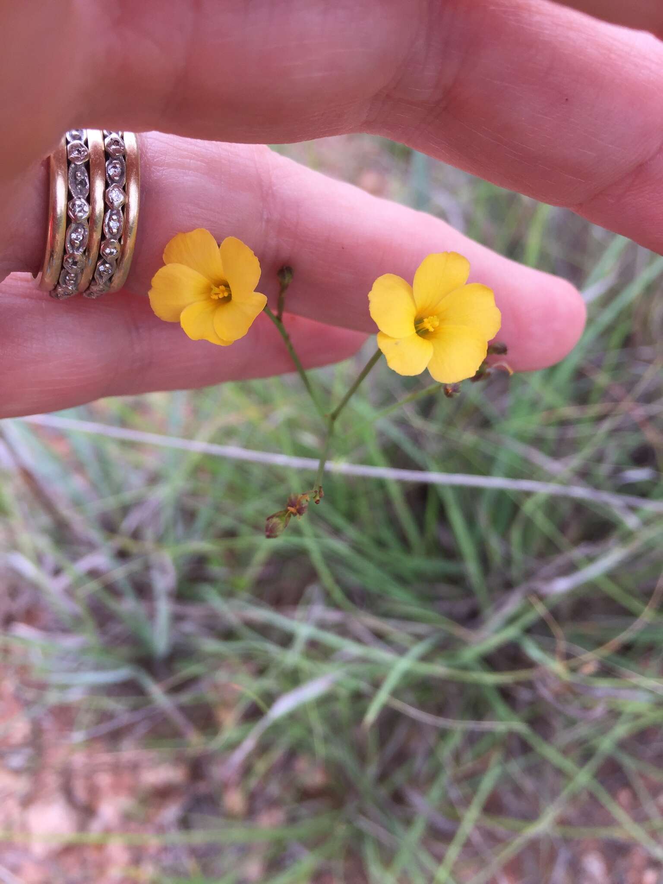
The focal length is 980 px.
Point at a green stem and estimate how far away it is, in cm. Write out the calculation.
Pixel: (336, 415)
Endpoints: (313, 488), (378, 350)
Span in pixels = √((378 - 313)² + (488 - 350)²) = 153 px
Real span ≈ 1.9 cm
Depth = focal length × real span / span in pixels = 980 × 1.9 / 153 = 12.2 cm
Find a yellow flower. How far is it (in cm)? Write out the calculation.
Pixel: (434, 319)
Endpoints: (370, 291), (487, 344)
Span in pixels = √((487 - 370)² + (344 - 291)²) = 128 px
Real span ≈ 1.6 cm
Depth = focal length × real span / span in pixels = 980 × 1.6 / 128 = 12.2 cm
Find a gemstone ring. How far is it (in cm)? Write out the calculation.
Pixel: (91, 212)
Endpoints: (80, 292), (105, 131)
Span in pixels = √((105 - 80)² + (292 - 131)²) = 163 px
Real span ≈ 2.1 cm
Depth = focal length × real span / span in pixels = 980 × 2.1 / 163 = 12.6 cm
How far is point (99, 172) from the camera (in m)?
0.123
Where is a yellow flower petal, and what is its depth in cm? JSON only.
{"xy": [471, 310], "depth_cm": 12.1}
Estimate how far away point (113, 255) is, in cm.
12.6
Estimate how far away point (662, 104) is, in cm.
12.4
